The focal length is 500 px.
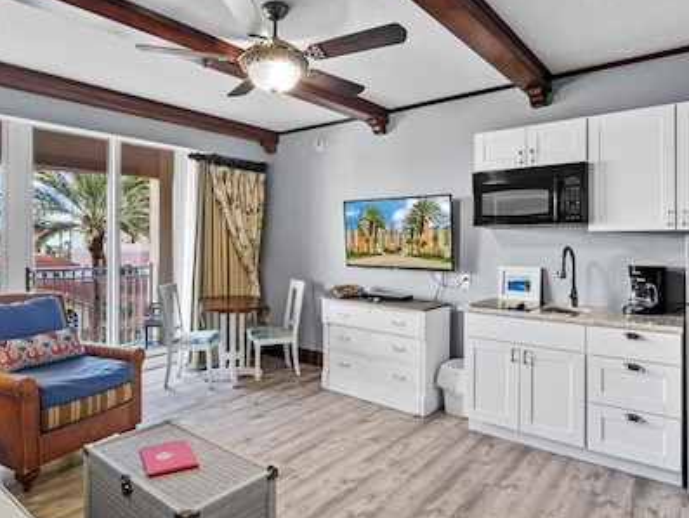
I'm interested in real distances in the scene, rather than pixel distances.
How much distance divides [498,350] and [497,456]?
664 millimetres

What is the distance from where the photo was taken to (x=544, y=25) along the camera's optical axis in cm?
290

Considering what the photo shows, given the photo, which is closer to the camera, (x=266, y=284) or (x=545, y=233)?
(x=545, y=233)

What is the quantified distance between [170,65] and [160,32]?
0.78m

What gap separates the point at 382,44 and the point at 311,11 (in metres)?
0.51

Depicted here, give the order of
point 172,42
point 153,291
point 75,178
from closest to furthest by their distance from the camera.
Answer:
point 172,42
point 75,178
point 153,291

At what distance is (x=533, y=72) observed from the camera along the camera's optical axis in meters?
3.42

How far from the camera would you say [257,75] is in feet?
7.82

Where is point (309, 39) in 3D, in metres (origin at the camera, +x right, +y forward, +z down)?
(-0.22, 2.93, -1.33)

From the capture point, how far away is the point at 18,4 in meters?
2.38

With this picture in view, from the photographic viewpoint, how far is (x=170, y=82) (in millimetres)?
3706

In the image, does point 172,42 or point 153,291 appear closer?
point 172,42

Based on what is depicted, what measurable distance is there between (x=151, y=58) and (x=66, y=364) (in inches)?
81.4

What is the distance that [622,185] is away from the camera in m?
3.30

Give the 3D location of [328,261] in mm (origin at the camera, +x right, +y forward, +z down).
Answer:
(-185, 5201, 17)

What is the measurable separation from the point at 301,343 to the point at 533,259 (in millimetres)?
2577

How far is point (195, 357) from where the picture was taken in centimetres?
493

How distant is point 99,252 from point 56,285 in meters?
0.47

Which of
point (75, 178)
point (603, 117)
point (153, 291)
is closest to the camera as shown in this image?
point (603, 117)

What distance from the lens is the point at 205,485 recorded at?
1.89m

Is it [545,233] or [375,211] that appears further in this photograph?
[375,211]

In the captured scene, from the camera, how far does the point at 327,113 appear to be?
4.79 m

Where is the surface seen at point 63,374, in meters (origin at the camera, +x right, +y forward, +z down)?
(-1.67, 2.83, 0.68)
